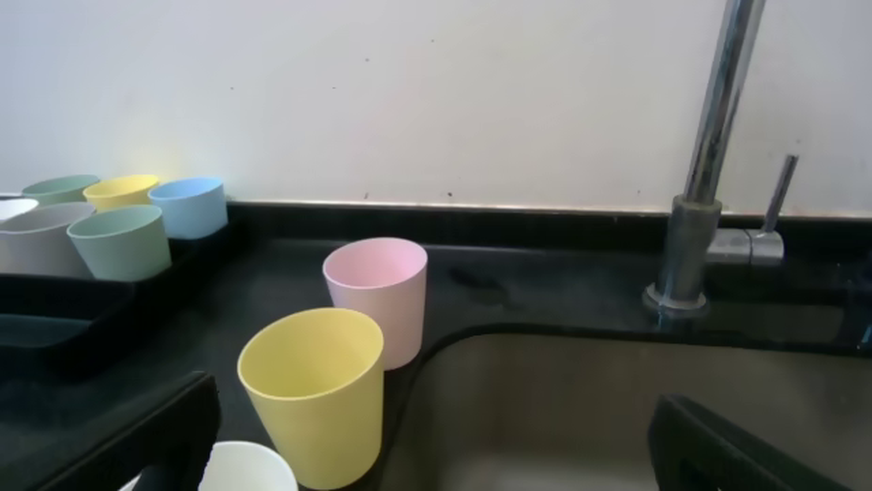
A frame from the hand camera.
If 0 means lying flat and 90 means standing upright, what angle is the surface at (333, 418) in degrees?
~87°.
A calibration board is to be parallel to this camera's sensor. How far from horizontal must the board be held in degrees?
~63°.
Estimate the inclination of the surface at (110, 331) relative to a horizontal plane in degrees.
~86°.
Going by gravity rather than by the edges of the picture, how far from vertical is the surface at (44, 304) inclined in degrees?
~3°.
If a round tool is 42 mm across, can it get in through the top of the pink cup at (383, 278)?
Yes.
